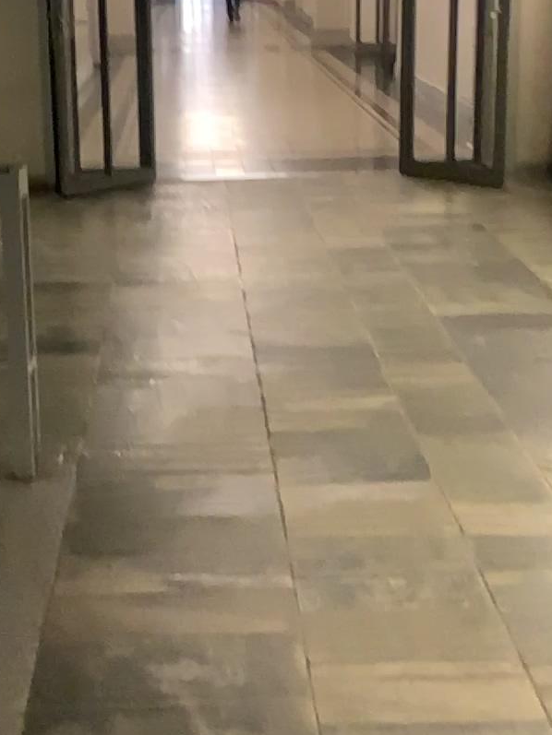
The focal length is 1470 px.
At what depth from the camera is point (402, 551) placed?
369cm

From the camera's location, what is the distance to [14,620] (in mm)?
3321

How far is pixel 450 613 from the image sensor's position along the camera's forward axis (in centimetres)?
336

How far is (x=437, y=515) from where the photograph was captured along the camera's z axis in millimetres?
3896

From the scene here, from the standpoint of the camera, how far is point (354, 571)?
11.7ft

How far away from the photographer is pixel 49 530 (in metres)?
3.83
